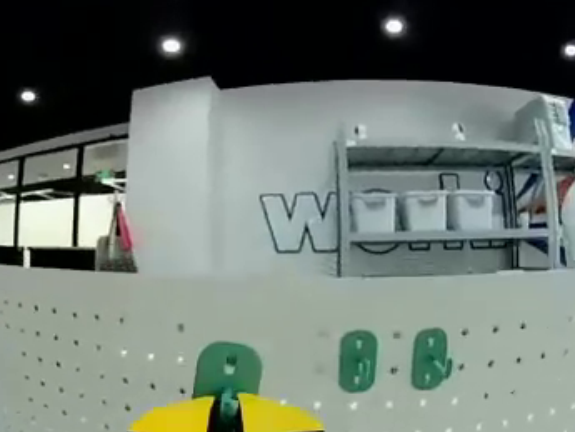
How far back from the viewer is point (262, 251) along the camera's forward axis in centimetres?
269.3

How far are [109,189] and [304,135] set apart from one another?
83.20 inches

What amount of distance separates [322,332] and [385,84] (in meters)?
2.948

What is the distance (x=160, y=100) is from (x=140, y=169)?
613mm

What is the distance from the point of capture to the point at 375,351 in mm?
225

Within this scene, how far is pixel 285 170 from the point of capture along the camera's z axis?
9.067ft

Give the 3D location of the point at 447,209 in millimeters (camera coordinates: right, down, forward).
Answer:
(1033, -51, 2104)

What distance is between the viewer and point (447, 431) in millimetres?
211

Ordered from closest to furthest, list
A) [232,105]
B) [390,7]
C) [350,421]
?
1. [350,421]
2. [390,7]
3. [232,105]

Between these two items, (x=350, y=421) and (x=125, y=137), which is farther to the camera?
(x=125, y=137)

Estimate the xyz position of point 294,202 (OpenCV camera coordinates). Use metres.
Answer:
(0.053, -0.102, 2.725)

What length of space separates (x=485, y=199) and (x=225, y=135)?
6.733 ft

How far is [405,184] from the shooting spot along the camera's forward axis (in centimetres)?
263.2

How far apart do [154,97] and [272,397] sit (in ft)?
9.681

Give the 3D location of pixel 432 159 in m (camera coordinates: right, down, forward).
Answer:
(1.062, -0.411, 2.391)

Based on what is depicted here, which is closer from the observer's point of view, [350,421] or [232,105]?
[350,421]

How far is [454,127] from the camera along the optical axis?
2.117 meters

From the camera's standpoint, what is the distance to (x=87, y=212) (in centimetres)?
338.0

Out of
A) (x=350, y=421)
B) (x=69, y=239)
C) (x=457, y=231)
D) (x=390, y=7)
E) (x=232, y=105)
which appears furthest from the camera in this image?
(x=69, y=239)

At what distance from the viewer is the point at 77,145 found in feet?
11.563

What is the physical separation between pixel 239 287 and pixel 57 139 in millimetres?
4573

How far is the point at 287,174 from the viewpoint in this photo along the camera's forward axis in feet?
9.052

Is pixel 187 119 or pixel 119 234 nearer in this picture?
pixel 119 234
